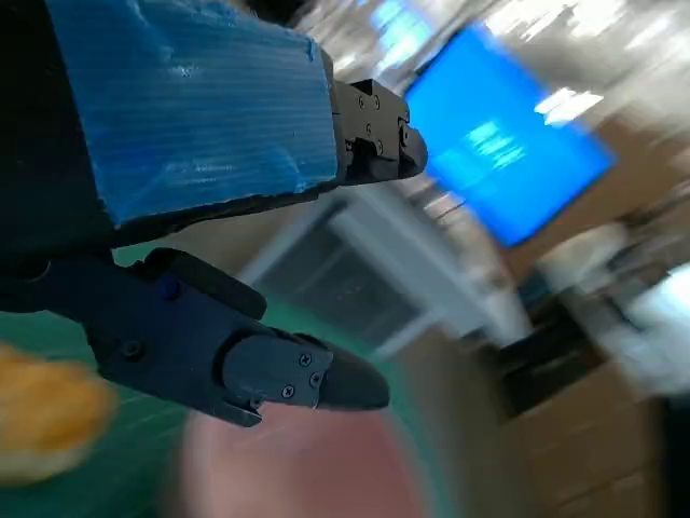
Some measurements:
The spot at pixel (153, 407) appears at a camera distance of 33 centimetres.
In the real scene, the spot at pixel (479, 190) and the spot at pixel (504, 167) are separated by 10 centimetres, point to point.
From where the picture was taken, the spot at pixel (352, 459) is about 34 centimetres away.
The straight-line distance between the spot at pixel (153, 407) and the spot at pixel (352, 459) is 16 centimetres.
